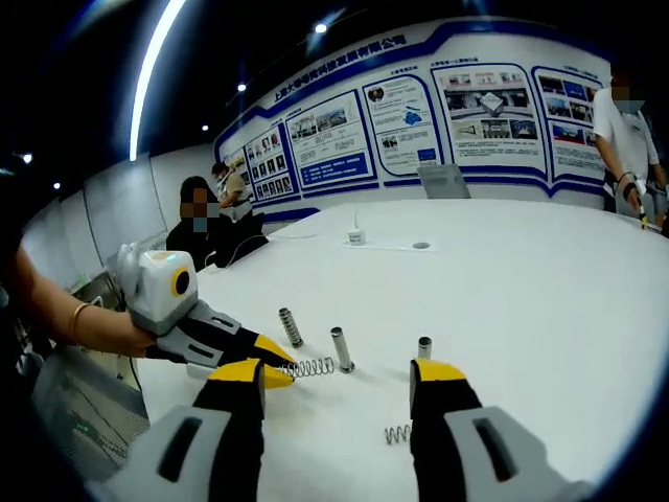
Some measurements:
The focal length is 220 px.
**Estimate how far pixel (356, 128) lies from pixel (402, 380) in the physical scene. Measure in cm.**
Roughly 247.9 centimeters.

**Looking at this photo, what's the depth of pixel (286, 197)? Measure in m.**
The depth is 3.259 meters.

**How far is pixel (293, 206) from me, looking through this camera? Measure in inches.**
Roughly 128.8 inches from the viewpoint.

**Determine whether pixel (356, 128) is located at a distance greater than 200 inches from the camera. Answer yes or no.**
No.

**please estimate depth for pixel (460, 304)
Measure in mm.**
Depth: 270 millimeters.

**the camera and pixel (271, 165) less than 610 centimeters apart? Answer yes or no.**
Yes.

